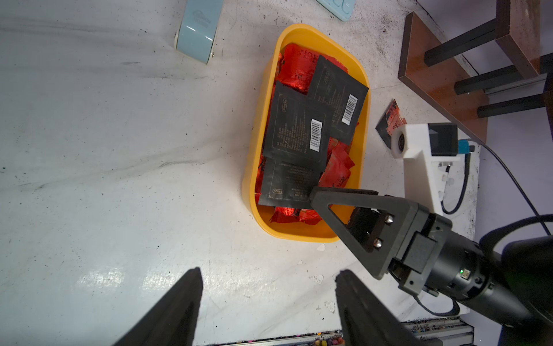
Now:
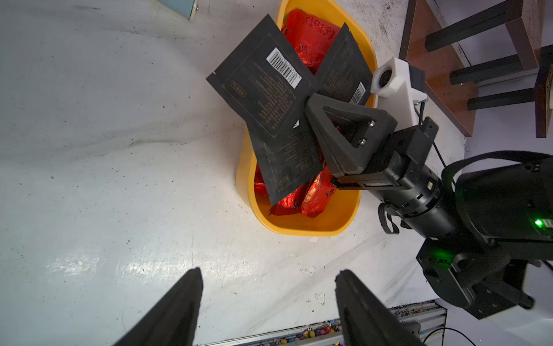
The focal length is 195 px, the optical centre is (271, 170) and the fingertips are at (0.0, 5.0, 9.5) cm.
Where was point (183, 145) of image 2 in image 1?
[202, 164]
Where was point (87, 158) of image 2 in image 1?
[128, 178]
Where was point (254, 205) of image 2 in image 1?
[255, 213]
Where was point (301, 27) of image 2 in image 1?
[296, 59]
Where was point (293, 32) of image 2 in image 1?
[289, 63]
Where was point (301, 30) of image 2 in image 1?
[296, 61]
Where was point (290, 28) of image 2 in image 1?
[287, 59]
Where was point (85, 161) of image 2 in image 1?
[126, 180]
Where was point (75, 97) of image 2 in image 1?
[120, 131]
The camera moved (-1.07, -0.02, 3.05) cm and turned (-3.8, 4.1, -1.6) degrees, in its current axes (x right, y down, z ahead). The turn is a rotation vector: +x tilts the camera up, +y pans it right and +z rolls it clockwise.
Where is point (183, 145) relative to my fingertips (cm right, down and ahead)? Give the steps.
Match in image 1: (202, 164)
Lens distortion: small
Corrected for the turn = (202, 164) rotated by (3.8, -4.1, 1.6) degrees = (186, 148)
Disparity in x = 186 - 183 = 3 px, too small to triangulate
Estimated depth ≈ 20.4 cm
Right of the camera = (x - centre x) * depth / focal length = (183 - 271) * 20.4 / 195 = -9.2 cm
Down from the camera = (y - centre y) * depth / focal length = (145 - 170) * 20.4 / 195 = -2.6 cm
Offset = (right, down, depth) - fingertips = (-9.2, -2.6, 20.4) - (0.0, 5.0, 9.5) = (-9.2, -7.6, 10.9) cm
Between the fingers? no
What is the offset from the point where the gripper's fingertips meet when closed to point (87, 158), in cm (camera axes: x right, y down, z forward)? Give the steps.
Match in image 1: (128, 178)
Lens distortion: small
Corrected for the turn = (128, 178) rotated by (3.8, -4.1, 1.6) degrees = (105, 161)
Disparity in x = 105 - 87 = 18 px
Pixels from centre = 105 - 271 = -166 px
Depth = (focal length * move right - pixels from centre * move ahead) / disparity = (195 * (-1.07) - (-166) * 3.05) / 18 = (-208.65 - (-506.3)) / 18 = 297.65 / 18 = 16.5 cm
Right of the camera = (x - centre x) * depth / focal length = (87 - 271) * 16.5 / 195 = -15.6 cm
Down from the camera = (y - centre y) * depth / focal length = (158 - 170) * 16.5 / 195 = -1.0 cm
Offset = (right, down, depth) - fingertips = (-15.6, -1.0, 16.5) - (0.0, 5.0, 9.5) = (-15.6, -6.0, 7.0) cm
Between the fingers? no
